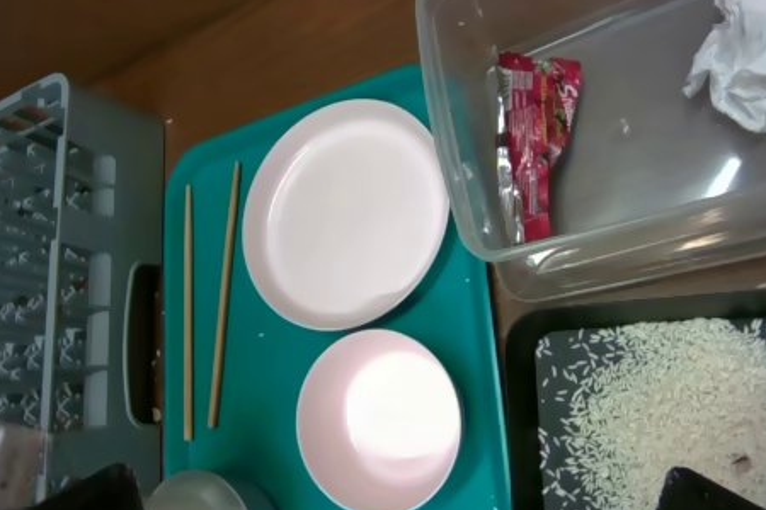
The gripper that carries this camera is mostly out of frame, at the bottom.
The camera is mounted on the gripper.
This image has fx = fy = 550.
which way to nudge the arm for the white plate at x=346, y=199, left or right left
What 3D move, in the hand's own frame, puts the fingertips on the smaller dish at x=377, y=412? left: 0.6 in / down: 6.7 in / forward: 10.0 in
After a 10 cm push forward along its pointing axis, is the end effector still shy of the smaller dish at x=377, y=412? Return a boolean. true
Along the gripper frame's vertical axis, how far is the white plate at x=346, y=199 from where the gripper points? down: 1.8 in
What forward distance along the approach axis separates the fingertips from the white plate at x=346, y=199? 14.4 in
